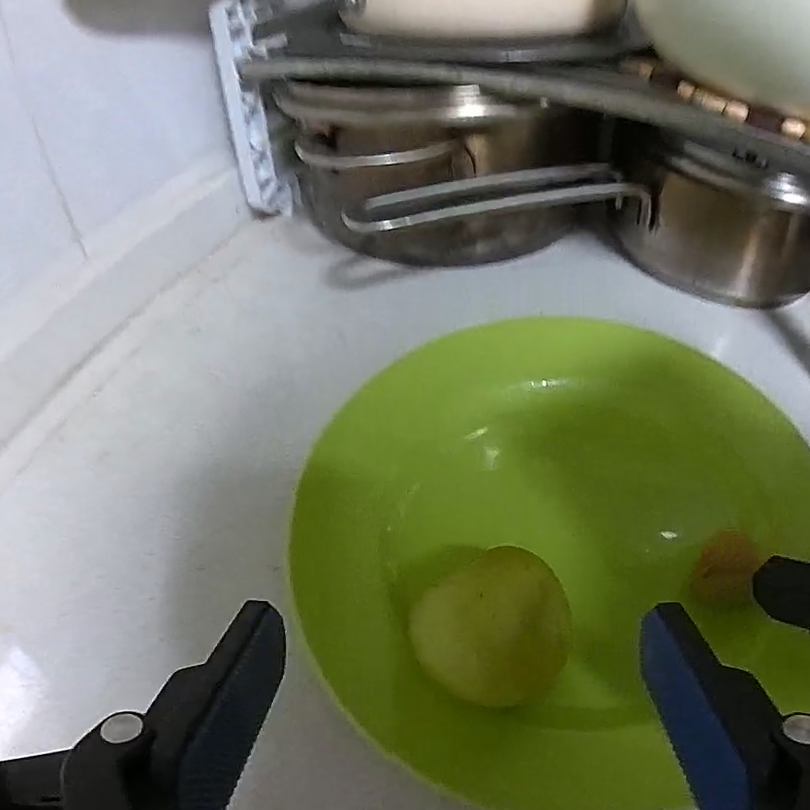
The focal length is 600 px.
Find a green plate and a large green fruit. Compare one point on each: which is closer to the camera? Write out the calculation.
Green plate: at (595, 447), depth ≈ 25.7 cm
Large green fruit: at (493, 626), depth ≈ 16.3 cm
Compare the depths: 16.3 < 25.7
Answer: large green fruit
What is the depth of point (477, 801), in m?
0.16
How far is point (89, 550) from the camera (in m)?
0.23
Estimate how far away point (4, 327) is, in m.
0.25
